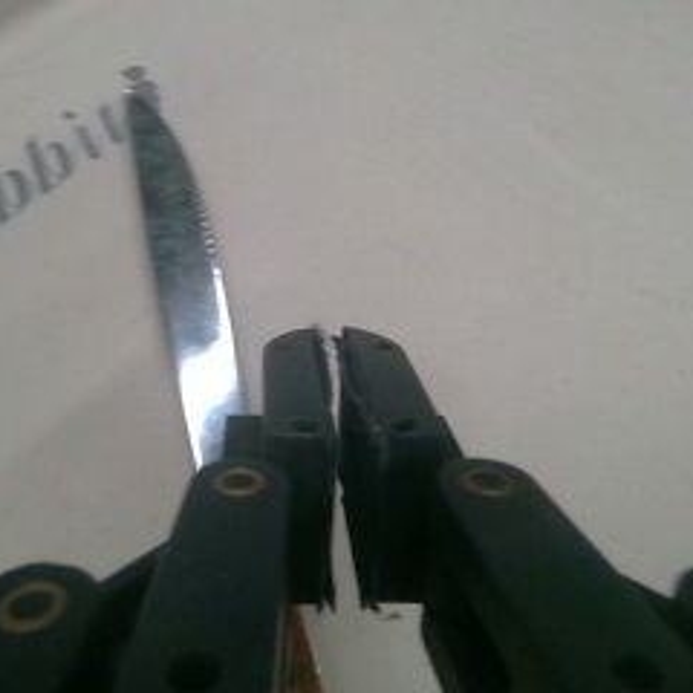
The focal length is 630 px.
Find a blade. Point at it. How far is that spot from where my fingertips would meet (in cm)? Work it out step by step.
Where the fingertips would meet: pixel (320, 382), depth ≈ 11.2 cm
Blade: pixel (180, 261), depth ≈ 15.5 cm
Forward = object depth − fingertip depth = 15.5 − 11.2 = 4.3 cm
Right of the fingertips ≈ -3.1 cm
Down from the fingertips ≈ -2.7 cm
Straight-line distance = √(forward² + right² + down²) = √(4.3² + (-3.1)² + (-2.7)²) = 5.9 cm
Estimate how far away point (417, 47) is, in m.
0.190
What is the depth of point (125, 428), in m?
0.137
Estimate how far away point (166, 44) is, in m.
0.181
